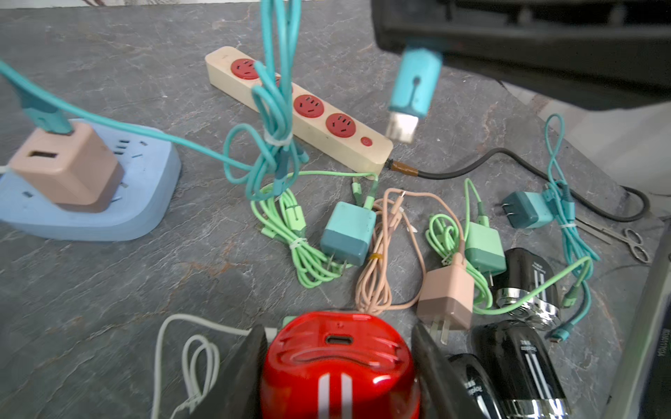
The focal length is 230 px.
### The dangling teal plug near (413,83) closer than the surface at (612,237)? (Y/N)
Y

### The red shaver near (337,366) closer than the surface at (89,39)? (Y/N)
Y

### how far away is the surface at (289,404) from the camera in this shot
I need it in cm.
roughly 6.4 cm

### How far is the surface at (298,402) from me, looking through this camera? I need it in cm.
roughly 6.3 cm

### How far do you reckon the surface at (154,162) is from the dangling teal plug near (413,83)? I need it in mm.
roughly 226 mm

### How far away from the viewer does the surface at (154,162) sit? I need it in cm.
roughly 19.8 cm

